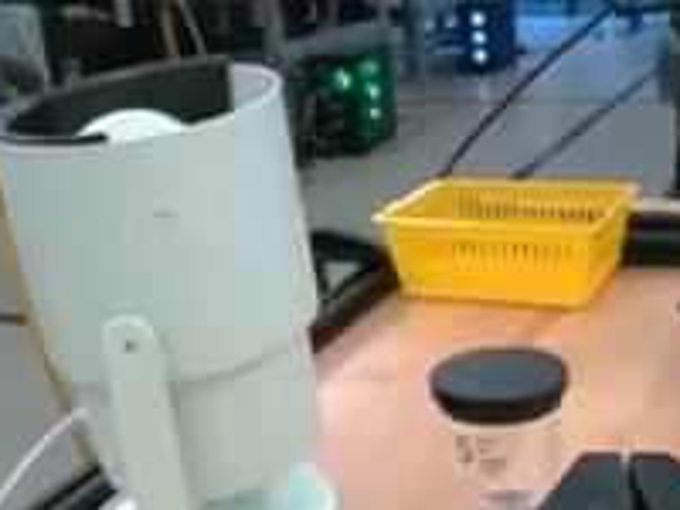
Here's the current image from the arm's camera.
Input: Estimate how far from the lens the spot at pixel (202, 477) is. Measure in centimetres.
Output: About 41.7 centimetres
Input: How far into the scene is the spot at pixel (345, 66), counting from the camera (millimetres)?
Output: About 3953 millimetres
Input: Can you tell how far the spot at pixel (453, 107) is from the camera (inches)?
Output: About 170.7 inches
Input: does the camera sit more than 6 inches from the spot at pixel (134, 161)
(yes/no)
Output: Yes
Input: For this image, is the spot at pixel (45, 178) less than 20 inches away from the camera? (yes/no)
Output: Yes
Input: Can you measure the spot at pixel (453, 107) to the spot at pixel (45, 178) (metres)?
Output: About 4.033 metres
